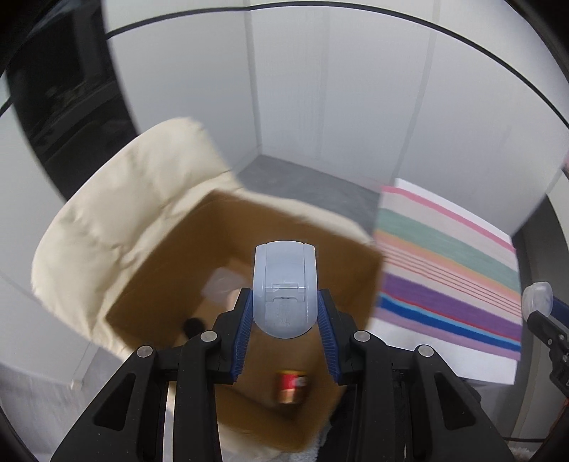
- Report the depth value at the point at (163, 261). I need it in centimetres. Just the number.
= 30.3
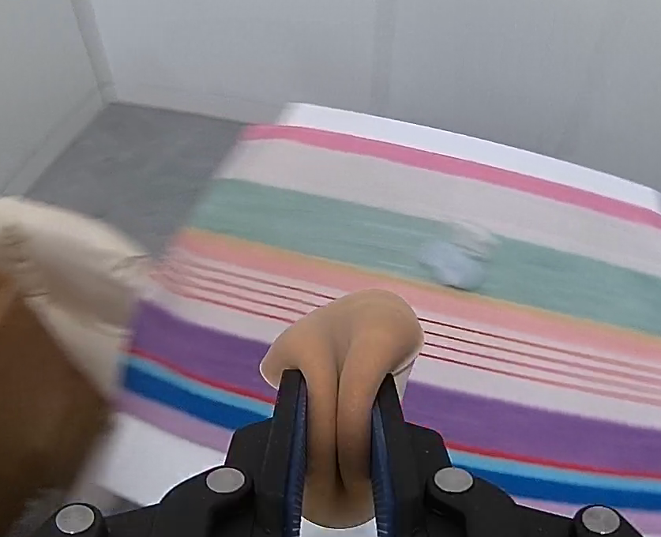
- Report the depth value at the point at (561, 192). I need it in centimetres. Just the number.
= 57.6
